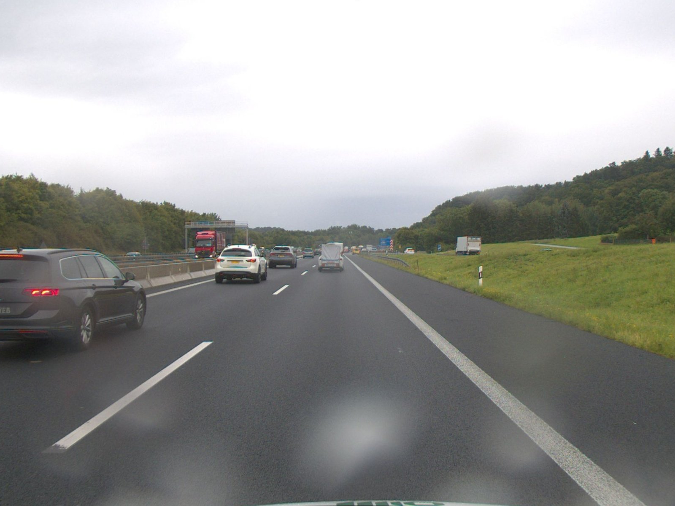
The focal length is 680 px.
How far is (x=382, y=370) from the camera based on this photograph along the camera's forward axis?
8796 millimetres

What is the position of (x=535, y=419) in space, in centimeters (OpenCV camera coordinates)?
(182, 146, 624)

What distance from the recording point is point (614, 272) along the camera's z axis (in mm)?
25588

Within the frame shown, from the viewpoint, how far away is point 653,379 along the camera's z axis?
323 inches

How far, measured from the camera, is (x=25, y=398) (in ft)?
23.5

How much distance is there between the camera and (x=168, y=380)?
7981 mm

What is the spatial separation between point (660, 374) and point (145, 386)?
20.7 ft

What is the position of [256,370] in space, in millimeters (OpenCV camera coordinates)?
(-1031, 1428, 8761)

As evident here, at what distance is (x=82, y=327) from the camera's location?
33.2 ft

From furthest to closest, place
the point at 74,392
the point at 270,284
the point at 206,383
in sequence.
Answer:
the point at 270,284 → the point at 206,383 → the point at 74,392

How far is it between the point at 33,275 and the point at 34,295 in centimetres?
39

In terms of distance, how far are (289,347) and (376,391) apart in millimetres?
3641

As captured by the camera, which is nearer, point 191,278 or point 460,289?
point 460,289

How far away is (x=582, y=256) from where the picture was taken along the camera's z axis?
3410 centimetres

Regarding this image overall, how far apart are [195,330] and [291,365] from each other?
4.28 metres

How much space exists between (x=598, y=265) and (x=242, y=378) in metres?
23.2

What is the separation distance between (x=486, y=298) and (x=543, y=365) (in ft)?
42.7

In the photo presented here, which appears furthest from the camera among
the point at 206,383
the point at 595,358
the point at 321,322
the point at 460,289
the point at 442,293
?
the point at 460,289

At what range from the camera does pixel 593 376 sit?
27.5 feet

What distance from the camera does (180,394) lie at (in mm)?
7206

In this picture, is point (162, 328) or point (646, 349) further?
point (162, 328)

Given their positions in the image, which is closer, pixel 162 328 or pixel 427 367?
pixel 427 367

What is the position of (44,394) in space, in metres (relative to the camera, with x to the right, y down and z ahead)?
(-3.08, 1.42, 7.26)
